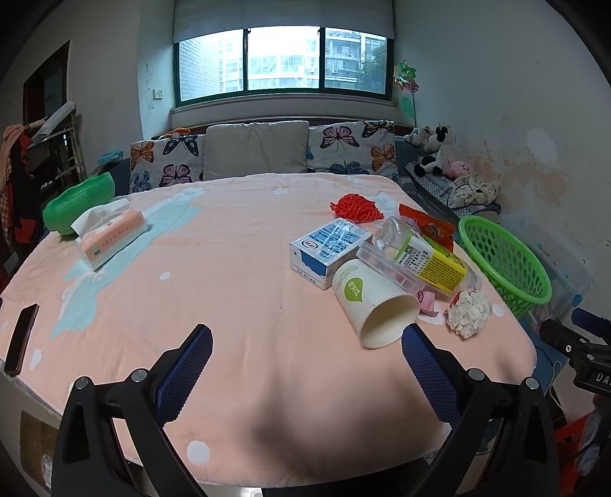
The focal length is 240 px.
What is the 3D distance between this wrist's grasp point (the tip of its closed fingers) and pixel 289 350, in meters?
0.11

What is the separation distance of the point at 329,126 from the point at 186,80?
1.59 metres

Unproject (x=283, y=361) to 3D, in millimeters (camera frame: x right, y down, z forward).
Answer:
(-21, 98, 214)

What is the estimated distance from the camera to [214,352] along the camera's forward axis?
0.22 m

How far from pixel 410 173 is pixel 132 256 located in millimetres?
1522

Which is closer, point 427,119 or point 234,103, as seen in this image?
point 427,119

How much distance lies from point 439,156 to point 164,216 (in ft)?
4.62

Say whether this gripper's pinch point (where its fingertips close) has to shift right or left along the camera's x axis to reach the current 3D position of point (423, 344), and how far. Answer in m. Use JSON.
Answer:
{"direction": "right", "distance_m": 0.052}

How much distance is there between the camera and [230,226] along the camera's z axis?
16.75 inches

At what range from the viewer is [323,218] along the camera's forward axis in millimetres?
443

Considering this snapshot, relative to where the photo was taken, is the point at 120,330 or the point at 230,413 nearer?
the point at 230,413

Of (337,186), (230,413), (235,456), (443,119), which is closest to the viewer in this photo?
(235,456)

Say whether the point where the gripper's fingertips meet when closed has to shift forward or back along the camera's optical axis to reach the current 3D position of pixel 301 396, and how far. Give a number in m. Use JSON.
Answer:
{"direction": "forward", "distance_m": 0.055}

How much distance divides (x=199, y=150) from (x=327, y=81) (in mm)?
1405

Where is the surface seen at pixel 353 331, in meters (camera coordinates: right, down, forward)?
(0.053, 0.077, 0.243)

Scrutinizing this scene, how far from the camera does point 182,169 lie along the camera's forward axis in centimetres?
112.0

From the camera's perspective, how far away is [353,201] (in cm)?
41.0

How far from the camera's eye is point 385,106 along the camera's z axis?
1745 mm

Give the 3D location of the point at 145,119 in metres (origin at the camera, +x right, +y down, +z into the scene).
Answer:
(-1.134, -1.003, 1.166)

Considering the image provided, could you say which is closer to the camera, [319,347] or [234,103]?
[319,347]

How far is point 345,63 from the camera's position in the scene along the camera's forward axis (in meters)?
1.58

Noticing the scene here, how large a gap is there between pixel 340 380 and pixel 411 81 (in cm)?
175.4

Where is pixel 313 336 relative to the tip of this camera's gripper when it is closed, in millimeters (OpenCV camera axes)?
(10, 45, 108)

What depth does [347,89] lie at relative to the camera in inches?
67.92

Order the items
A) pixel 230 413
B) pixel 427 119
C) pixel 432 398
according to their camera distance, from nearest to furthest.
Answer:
pixel 432 398 → pixel 230 413 → pixel 427 119

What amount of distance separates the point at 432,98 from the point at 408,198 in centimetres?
132.0

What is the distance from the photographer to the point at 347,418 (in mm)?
167
